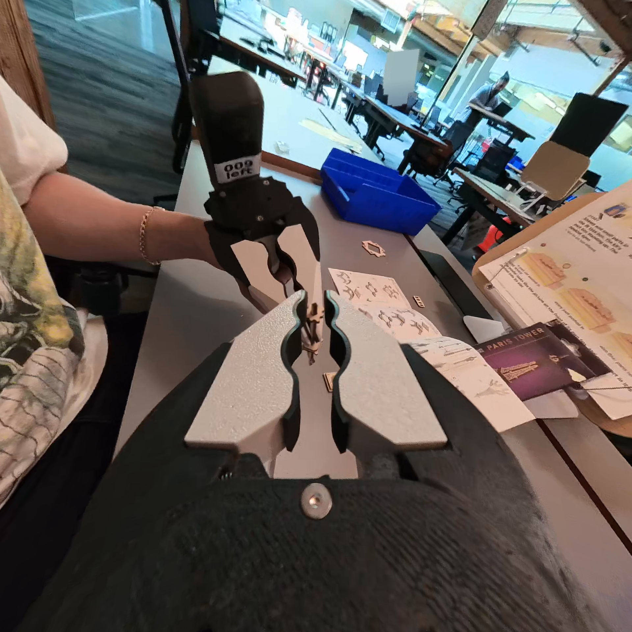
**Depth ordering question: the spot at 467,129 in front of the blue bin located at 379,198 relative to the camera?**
No.

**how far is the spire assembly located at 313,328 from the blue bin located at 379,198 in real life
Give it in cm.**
56.5 cm.

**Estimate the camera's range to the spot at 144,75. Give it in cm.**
305.1 cm.

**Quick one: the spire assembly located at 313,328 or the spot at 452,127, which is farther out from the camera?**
The spot at 452,127.

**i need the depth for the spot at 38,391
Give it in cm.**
20.7 cm.

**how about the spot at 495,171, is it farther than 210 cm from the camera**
Yes.

